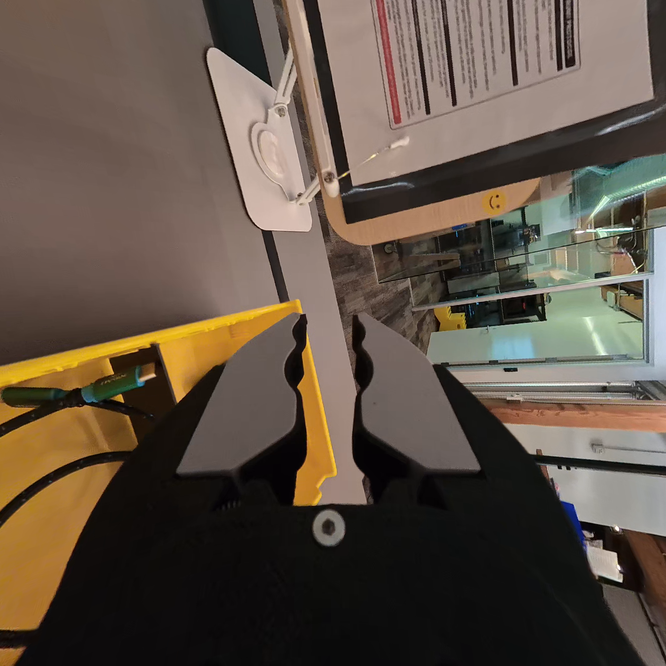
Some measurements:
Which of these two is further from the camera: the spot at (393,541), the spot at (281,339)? the spot at (281,339)
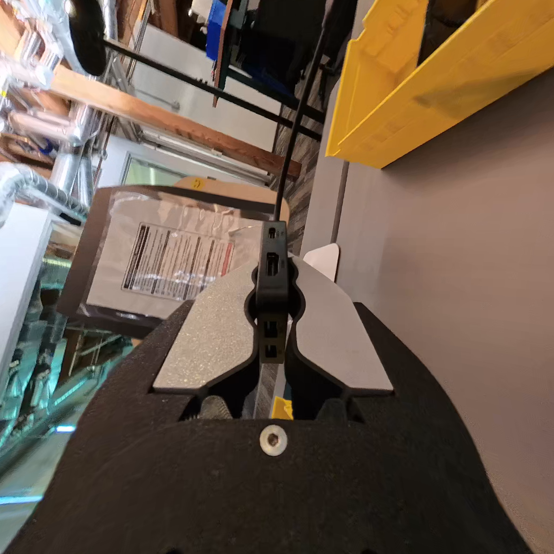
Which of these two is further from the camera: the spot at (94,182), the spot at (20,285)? the spot at (94,182)
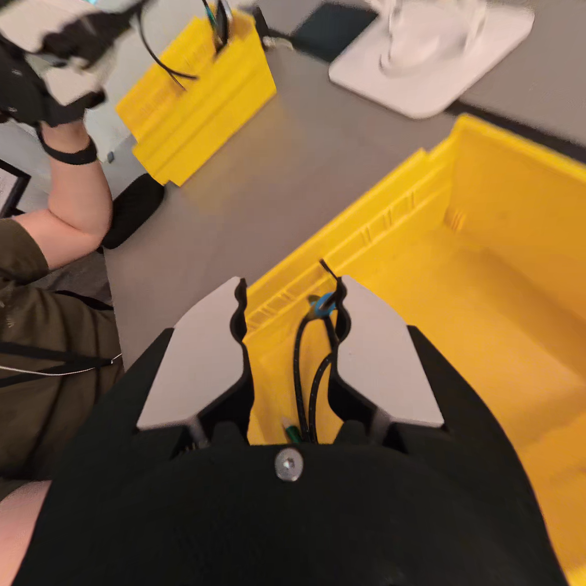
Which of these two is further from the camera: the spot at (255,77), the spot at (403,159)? the spot at (255,77)
